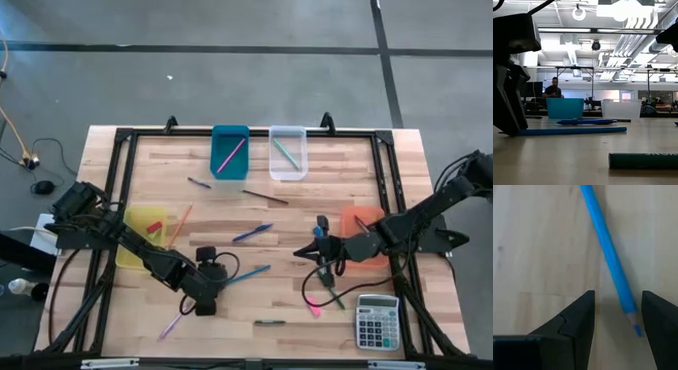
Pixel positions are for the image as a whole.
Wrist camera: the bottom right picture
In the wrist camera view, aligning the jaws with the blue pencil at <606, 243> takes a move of 0.4 inches to the left and 1.2 inches up.
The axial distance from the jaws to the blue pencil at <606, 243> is 0.7 inches.
